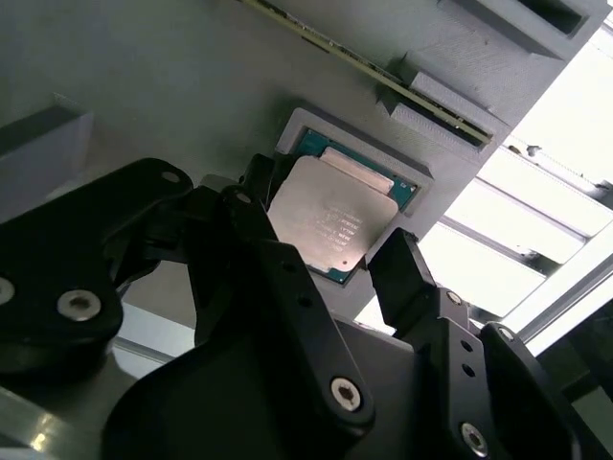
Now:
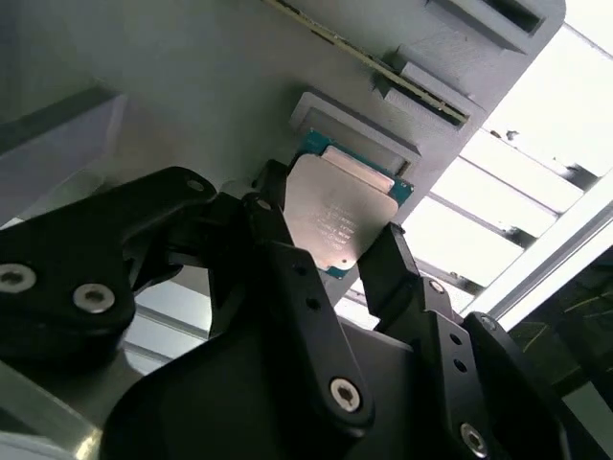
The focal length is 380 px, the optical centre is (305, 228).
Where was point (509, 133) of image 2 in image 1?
[530, 148]
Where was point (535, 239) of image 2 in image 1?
[559, 265]
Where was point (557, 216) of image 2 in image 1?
[585, 240]
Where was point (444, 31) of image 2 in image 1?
[460, 33]
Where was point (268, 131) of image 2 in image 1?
[256, 152]
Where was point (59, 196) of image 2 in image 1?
hidden
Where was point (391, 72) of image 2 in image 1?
[398, 84]
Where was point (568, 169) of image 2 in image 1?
[597, 187]
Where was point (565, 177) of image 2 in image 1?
[593, 197]
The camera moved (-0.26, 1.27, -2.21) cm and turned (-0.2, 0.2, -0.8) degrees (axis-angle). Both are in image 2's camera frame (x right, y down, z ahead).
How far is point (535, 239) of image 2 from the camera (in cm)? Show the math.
Match in image 1: (559, 265)
Lens distortion: small
Corrected for the turn = (559, 265) rotated by (0.2, -0.2, 0.8) degrees = (556, 267)
Shift in y = 267 - 239 = 28 px
Pixels from centre = 267 - 228 = 39 px
Depth = (focal length × move down - pixels from centre × move ahead) / shift = (380 × 1.27 - 39 × (-2.21)) / 28 = (482.6 - (-86.19)) / 28 = 568.79 / 28 = 20.3 cm
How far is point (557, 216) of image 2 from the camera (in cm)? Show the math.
Match in image 1: (585, 240)
Lens distortion: small
Corrected for the turn = (585, 240) rotated by (0.2, -0.2, 0.8) degrees = (583, 243)
Shift in y = 243 - 216 = 27 px
Pixels from centre = 243 - 228 = 15 px
Depth = (focal length × move down - pixels from centre × move ahead) / shift = (380 × 1.27 - 15 × (-2.21)) / 27 = (482.6 - (-33.15)) / 27 = 515.75 / 27 = 19.1 cm
